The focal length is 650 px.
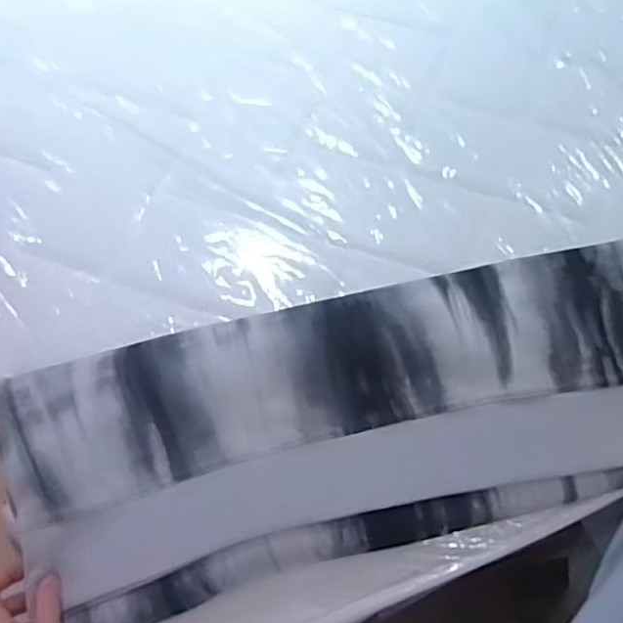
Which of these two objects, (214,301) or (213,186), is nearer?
(214,301)

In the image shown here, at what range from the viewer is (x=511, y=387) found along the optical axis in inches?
20.64

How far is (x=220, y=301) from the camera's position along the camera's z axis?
603mm

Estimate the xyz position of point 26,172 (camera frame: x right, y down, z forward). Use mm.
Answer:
(-296, -144, 686)

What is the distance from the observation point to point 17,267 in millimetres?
635

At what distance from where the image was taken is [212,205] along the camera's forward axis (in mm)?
652

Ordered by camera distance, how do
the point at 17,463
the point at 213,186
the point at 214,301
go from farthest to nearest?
the point at 213,186 > the point at 214,301 > the point at 17,463

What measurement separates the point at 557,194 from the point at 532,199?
28 millimetres

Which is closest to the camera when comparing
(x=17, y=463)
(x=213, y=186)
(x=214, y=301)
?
(x=17, y=463)

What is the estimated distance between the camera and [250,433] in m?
0.518

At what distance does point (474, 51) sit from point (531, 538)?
21.07 inches

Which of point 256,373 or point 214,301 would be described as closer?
point 256,373

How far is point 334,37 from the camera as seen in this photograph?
29.94 inches

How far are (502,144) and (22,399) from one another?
1.733 ft

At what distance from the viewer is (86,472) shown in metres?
0.503

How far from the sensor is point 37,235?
65.3cm

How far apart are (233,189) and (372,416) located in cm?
28.3

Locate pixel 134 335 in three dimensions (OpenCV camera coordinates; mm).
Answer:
(-161, 22, 595)

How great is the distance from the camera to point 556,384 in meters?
0.531

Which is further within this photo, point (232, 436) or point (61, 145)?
point (61, 145)

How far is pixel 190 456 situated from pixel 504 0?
0.653 metres

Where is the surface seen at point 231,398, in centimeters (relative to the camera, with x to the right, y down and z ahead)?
(-6.4, 7.0, 52.3)

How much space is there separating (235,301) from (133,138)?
0.770ft
